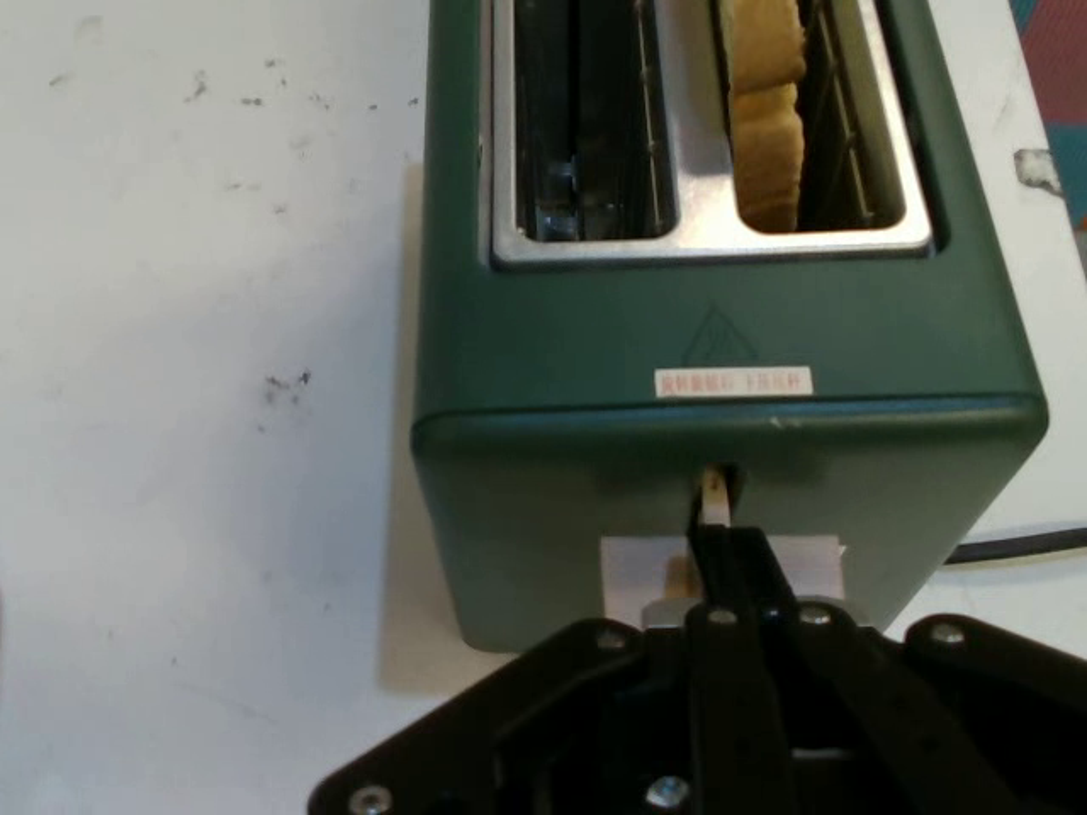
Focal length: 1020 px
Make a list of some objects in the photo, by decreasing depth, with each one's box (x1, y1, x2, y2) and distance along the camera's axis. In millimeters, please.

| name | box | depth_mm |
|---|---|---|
| bread slice | [732, 83, 805, 233] | 230 |
| bread slice | [718, 0, 805, 95] | 214 |
| green toaster | [411, 0, 1048, 650] | 210 |

